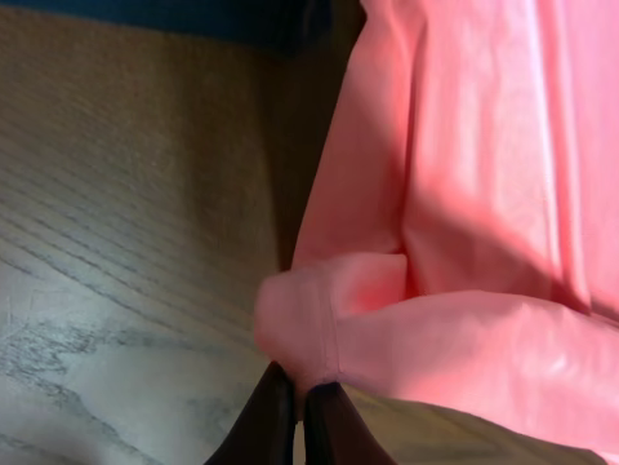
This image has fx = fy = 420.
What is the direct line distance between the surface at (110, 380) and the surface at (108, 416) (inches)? 0.8 inches
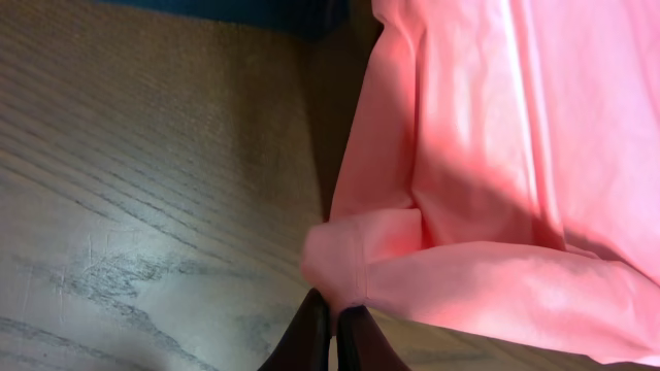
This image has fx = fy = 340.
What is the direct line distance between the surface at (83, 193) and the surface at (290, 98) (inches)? 5.0 inches
